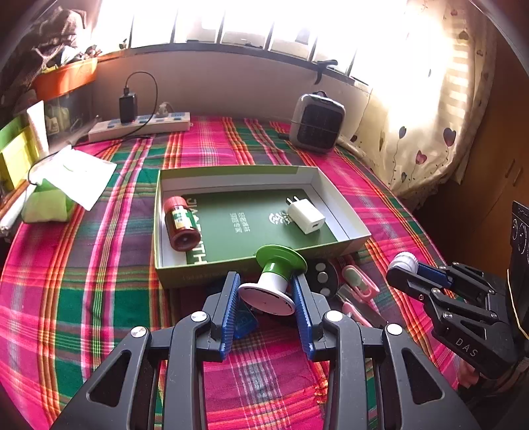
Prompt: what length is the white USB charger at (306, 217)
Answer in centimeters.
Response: 6.1 cm

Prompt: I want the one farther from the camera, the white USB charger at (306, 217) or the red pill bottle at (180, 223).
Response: the white USB charger

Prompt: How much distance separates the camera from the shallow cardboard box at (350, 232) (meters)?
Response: 0.264 m

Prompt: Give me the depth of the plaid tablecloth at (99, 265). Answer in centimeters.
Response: 15.9 cm

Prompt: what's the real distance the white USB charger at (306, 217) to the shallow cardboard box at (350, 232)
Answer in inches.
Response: 2.9 in

